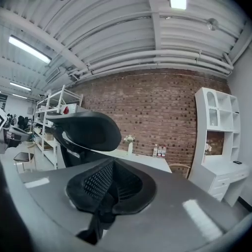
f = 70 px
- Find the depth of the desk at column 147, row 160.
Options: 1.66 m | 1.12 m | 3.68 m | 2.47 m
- 1.12 m
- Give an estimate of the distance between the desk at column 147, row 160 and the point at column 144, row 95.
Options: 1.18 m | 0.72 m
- 1.18 m
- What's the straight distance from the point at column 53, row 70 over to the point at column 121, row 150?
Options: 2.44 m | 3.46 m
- 3.46 m
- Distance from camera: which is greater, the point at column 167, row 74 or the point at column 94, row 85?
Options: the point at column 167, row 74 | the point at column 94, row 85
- the point at column 94, row 85
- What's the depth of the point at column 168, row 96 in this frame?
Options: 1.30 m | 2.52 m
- 1.30 m
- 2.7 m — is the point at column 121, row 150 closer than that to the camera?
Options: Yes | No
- Yes
